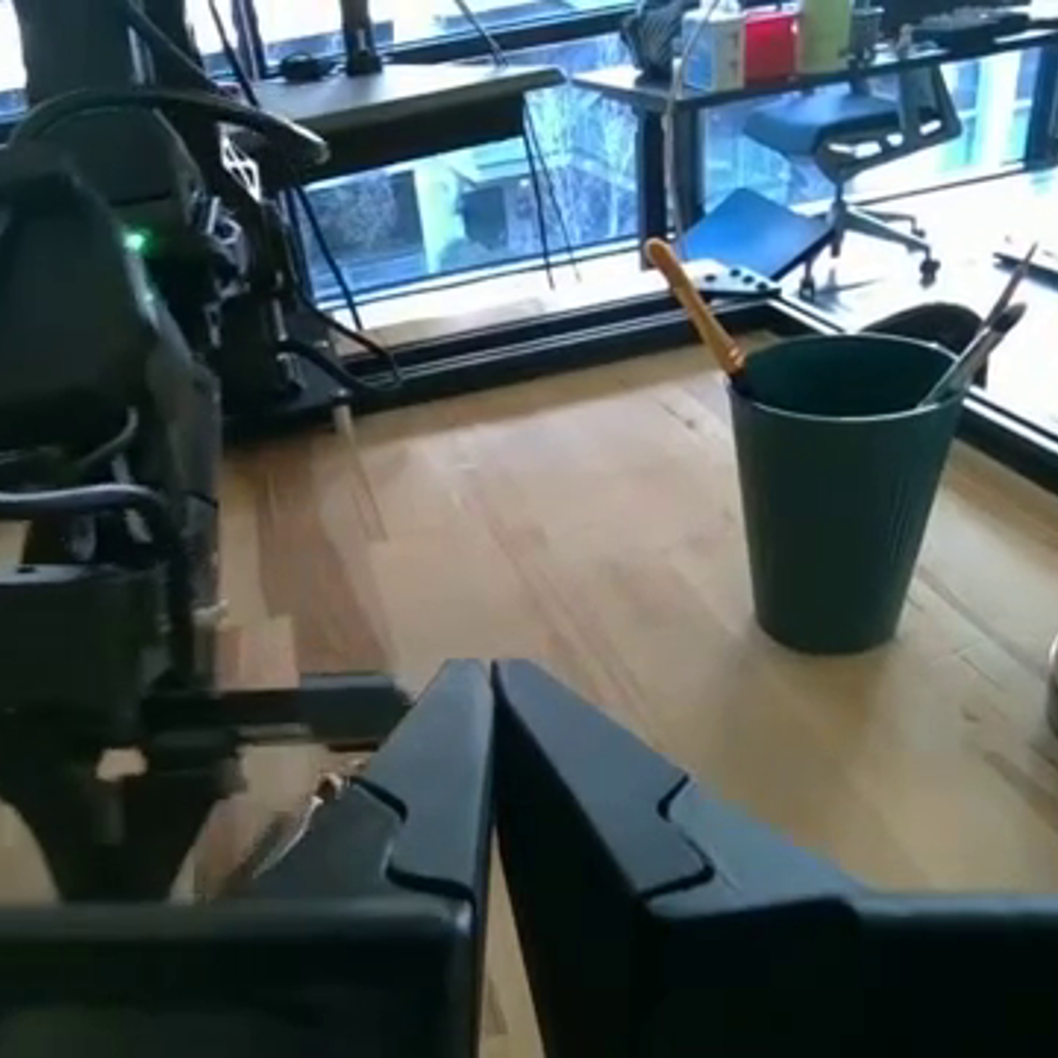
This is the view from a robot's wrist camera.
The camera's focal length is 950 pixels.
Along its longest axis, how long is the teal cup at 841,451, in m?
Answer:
0.120
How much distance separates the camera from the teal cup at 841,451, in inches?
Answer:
12.5
